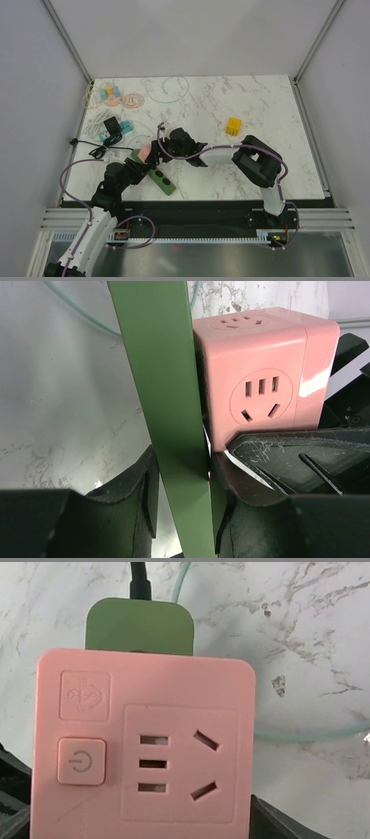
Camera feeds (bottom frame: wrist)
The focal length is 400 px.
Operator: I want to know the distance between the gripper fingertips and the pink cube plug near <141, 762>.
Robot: 0.044 metres
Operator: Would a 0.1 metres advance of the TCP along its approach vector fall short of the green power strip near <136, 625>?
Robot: No
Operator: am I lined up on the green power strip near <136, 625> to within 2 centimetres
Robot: No
